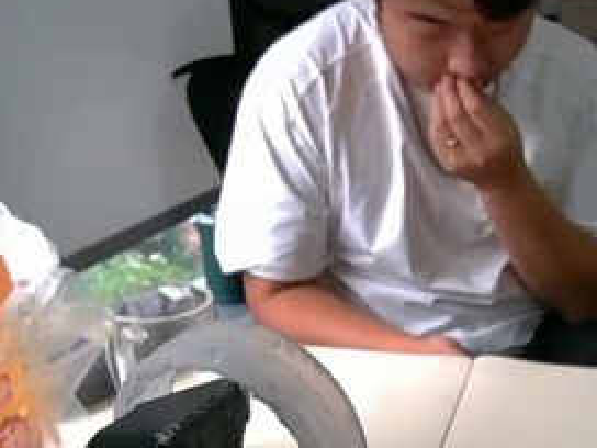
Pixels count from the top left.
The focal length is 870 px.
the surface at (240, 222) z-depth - 105.7 centimeters
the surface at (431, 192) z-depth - 97.5 centimeters
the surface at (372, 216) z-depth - 99.9 centimeters
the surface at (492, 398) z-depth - 62.2 centimeters
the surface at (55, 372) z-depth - 42.7 centimeters
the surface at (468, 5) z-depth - 84.8 centimeters
